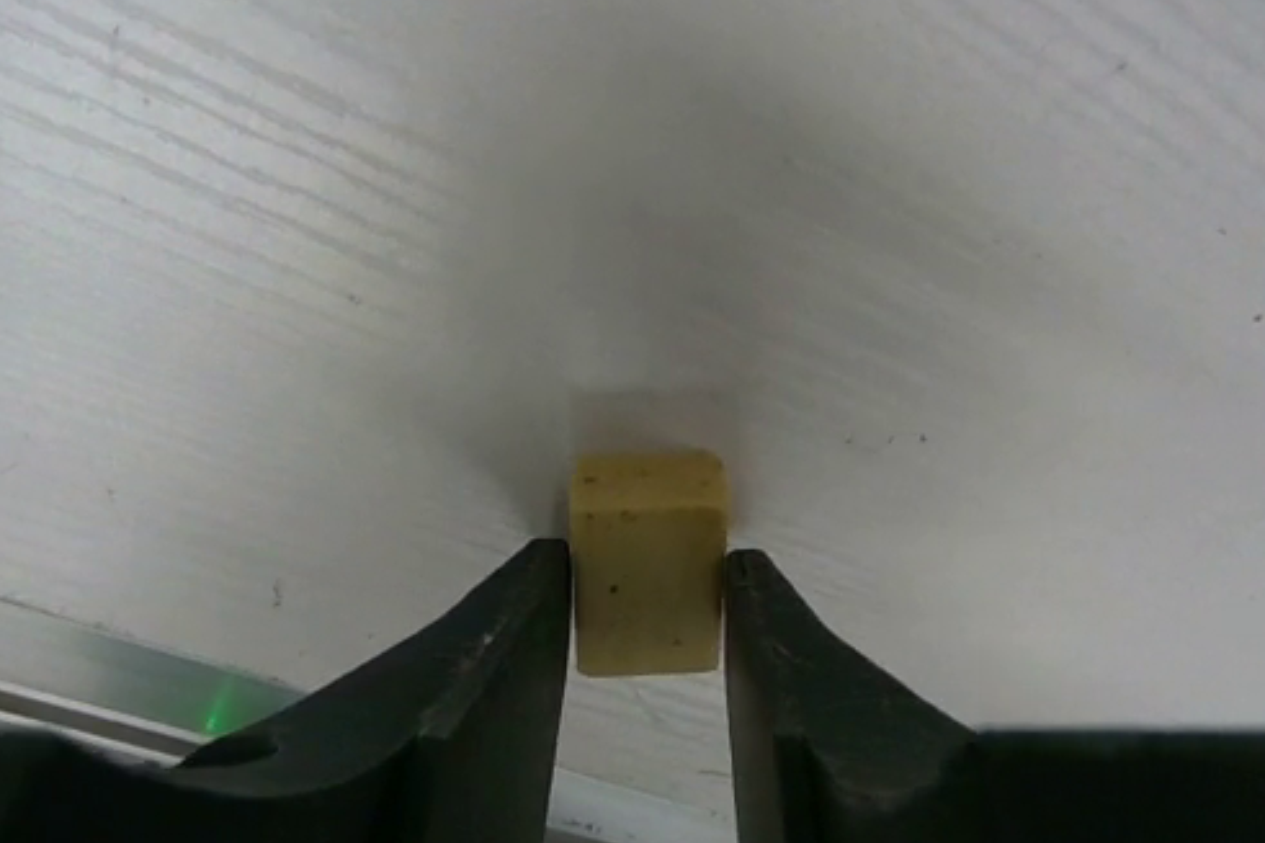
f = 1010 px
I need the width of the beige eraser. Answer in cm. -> 2.0
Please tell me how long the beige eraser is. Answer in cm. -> 3.3
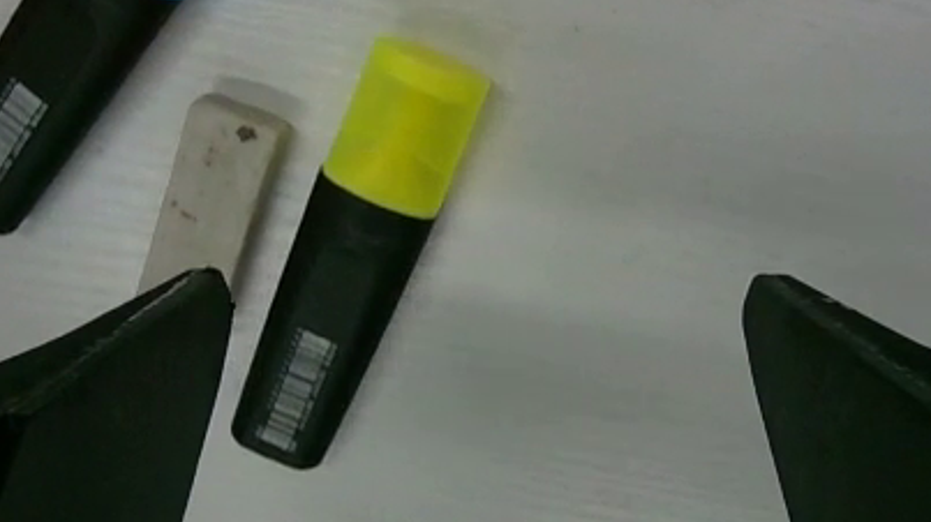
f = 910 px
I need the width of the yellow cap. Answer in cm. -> 2.6
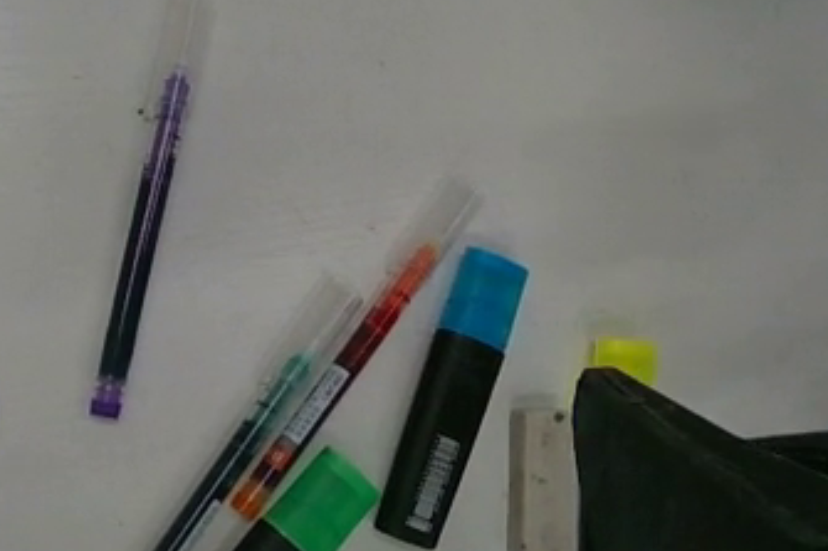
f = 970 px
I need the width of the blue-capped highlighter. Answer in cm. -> 2.5
